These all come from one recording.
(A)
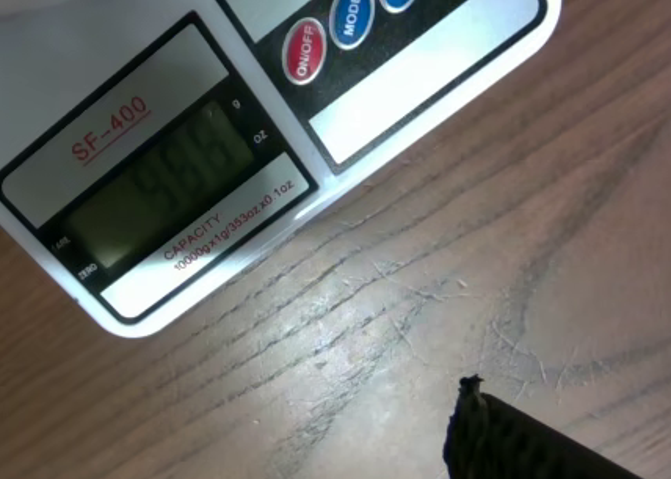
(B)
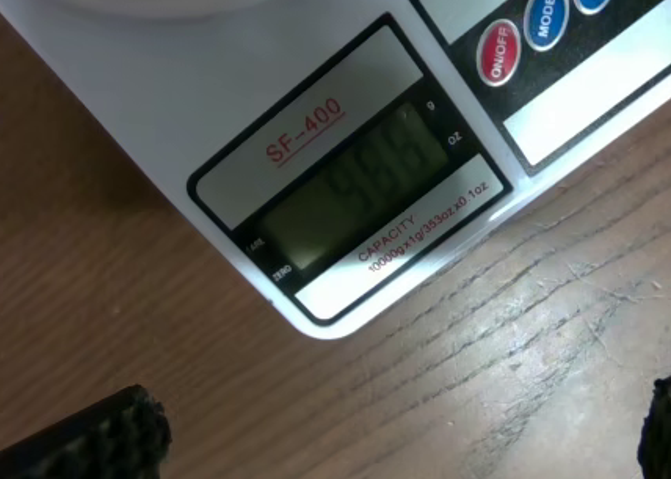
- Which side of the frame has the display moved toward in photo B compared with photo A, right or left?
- right
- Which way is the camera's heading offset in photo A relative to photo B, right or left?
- right
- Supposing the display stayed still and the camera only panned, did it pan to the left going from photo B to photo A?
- no
